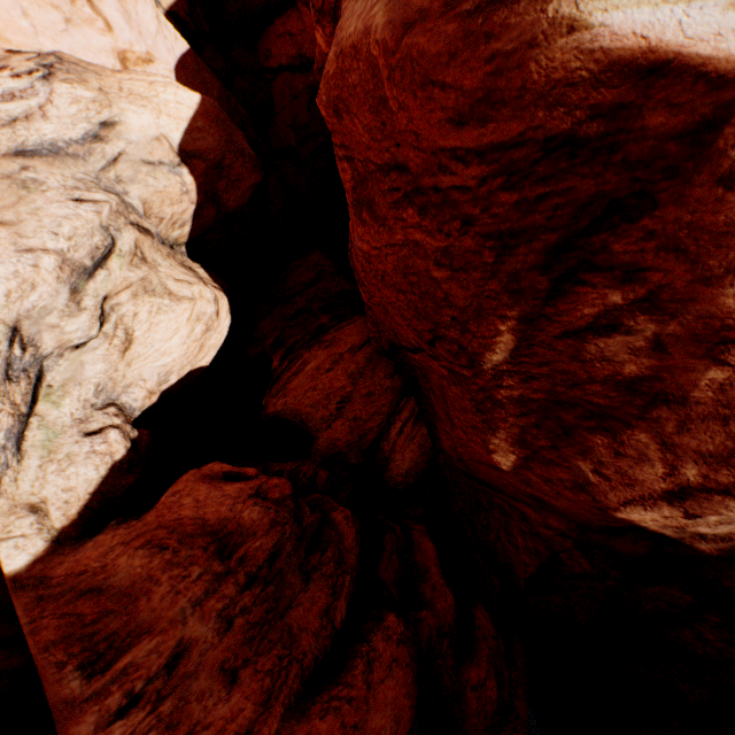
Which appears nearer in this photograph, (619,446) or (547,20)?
(547,20)

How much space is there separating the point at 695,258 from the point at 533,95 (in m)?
2.31

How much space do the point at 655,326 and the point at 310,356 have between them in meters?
10.2

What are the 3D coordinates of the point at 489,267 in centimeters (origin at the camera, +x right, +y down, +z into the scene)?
(170, -139, 510)

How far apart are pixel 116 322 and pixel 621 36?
29.6 ft

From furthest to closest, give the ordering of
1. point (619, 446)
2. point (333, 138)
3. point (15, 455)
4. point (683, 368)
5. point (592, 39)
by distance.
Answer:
point (333, 138), point (15, 455), point (619, 446), point (683, 368), point (592, 39)

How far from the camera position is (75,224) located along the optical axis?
6.47 metres

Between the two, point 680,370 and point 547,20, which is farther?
point 680,370

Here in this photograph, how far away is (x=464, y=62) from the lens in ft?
12.8

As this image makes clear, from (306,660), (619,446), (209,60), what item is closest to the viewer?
(619,446)

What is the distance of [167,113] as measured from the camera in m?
8.09

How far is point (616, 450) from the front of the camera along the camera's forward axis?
516 cm

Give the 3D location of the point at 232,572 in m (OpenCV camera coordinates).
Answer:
(-2.16, 3.29, 5.89)

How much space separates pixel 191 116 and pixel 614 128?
28.9ft

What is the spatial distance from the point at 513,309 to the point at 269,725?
6.61m

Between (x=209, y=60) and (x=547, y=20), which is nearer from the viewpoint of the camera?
(x=547, y=20)

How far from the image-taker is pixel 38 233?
611 cm

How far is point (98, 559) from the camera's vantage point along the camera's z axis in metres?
5.50

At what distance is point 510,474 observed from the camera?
6.88 metres

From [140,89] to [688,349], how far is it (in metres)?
11.0

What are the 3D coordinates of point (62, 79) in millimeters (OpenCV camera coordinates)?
(-5970, -5633, 7195)

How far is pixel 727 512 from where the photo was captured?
4863 millimetres

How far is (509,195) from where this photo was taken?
4551mm
